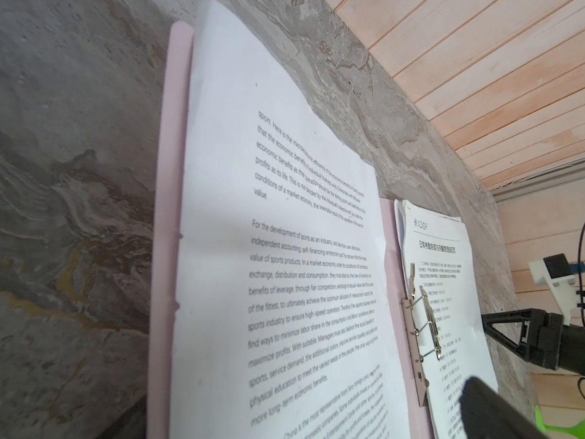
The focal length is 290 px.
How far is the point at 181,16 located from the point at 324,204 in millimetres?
146

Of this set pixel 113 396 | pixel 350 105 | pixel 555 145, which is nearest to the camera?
pixel 113 396

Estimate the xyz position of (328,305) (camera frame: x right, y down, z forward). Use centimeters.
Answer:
(2.3, 5.1, 17.9)

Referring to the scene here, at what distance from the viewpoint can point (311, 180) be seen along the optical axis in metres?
0.20

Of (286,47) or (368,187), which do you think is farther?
(368,187)

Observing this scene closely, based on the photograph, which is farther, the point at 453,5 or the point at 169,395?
the point at 453,5

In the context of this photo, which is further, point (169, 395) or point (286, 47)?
point (286, 47)

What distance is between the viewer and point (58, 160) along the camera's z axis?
0.14 meters

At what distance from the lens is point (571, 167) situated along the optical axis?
2.213 feet

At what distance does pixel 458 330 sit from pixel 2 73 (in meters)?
0.46

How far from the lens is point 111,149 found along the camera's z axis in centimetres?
15.0

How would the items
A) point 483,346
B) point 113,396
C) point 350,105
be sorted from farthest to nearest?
1. point 483,346
2. point 350,105
3. point 113,396

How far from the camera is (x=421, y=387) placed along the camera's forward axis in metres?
0.27

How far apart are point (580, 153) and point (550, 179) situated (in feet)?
0.27

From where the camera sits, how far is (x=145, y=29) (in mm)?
179

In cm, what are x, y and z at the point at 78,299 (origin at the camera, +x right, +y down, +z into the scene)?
(-8.7, 3.1, 12.6)

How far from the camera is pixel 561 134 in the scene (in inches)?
23.37

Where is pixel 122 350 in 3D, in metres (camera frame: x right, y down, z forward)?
(-0.073, 0.053, 0.131)

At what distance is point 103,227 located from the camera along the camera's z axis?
139mm

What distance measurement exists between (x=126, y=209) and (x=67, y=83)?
5.9 cm

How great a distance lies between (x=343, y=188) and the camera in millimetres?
248

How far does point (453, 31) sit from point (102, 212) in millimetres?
488

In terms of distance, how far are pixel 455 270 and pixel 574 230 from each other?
537 millimetres
